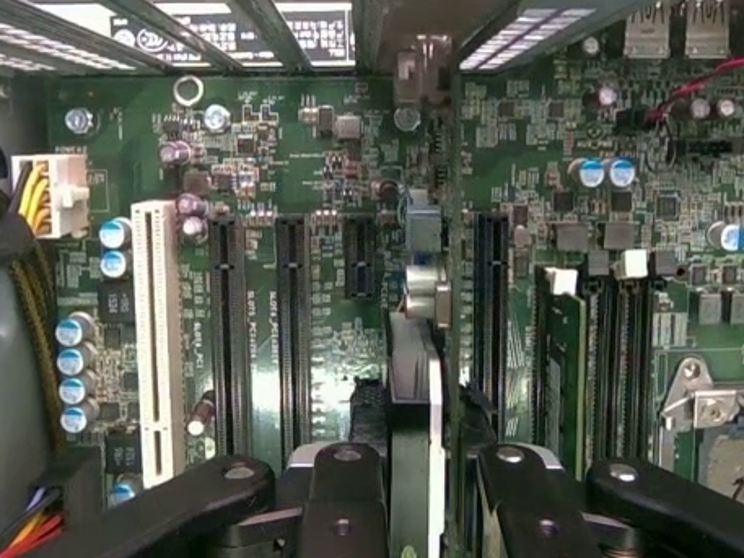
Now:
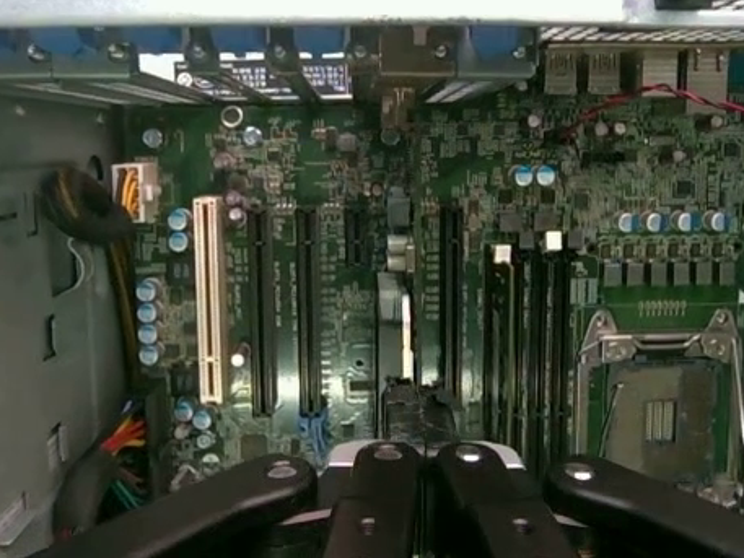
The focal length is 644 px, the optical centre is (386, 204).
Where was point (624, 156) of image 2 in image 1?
[729, 147]
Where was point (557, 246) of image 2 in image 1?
[641, 271]
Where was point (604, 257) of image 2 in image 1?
[697, 284]
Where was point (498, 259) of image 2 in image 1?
[559, 289]
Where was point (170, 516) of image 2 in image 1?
on the gripper
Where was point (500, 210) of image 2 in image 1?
[557, 220]
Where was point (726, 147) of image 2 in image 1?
out of view
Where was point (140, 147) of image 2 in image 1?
[64, 132]
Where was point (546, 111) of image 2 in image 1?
[620, 84]
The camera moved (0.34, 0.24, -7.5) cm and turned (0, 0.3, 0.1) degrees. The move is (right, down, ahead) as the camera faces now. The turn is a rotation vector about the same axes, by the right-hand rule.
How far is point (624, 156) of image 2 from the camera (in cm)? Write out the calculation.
In image 1: (729, 147)
Lens distortion: small
With the camera's turn undone = (729, 147) rotated by (0, -0.3, -0.1) degrees = (725, 147)
Parallax in x = 725 − 624 = 101 px
Pixels from centre = 725 − 386 = 339 px
Depth = (focal length × move right − pixels from centre × move ahead) / parallax = (644 × 0.34 − 339 × (-7.5)) / 101 = (218.96 − (-2542.5)) / 101 = 2761.46 / 101 = 27.3 cm
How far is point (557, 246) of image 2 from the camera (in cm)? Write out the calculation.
In image 1: (641, 271)
Lens distortion: small
With the camera's turn undone = (641, 271) rotated by (0, -0.3, -0.1) degrees = (637, 270)
Parallax in x = 637 − 557 = 80 px
Pixels from centre = 637 − 386 = 251 px
Depth = (focal length × move right − pixels from centre × move ahead) / parallax = (644 × 0.34 − 251 × (-7.5)) / 80 = (218.96 − (-1882.5)) / 80 = 2101.46 / 80 = 26.3 cm
